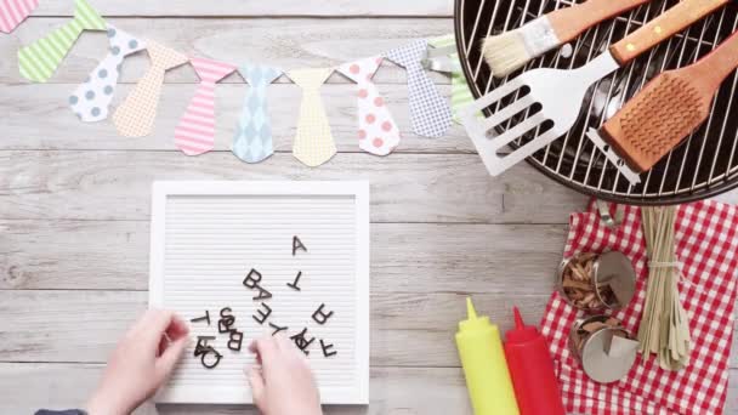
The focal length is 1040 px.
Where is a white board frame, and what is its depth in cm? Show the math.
Pixel: (267, 191)
Edge pixels: (177, 181), (367, 402)
Apparent size = √((367 − 177)² + (402 − 181)²) = 291 px
Physical size ≈ 33.5 cm
Distance = focal length × physical size ÷ apparent size = 1040 × 33.5 ÷ 291 = 119.7 cm
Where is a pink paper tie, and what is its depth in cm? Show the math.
Pixel: (200, 109)
Edge pixels: (189, 154), (214, 61)
Apparent size = √((214 − 189)² + (154 − 61)²) = 96 px
Physical size ≈ 11.2 cm
Distance = focal length × physical size ÷ apparent size = 1040 × 11.2 ÷ 96 = 121.3 cm
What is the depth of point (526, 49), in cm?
97.5
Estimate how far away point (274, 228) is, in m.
1.20
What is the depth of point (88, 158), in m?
1.22
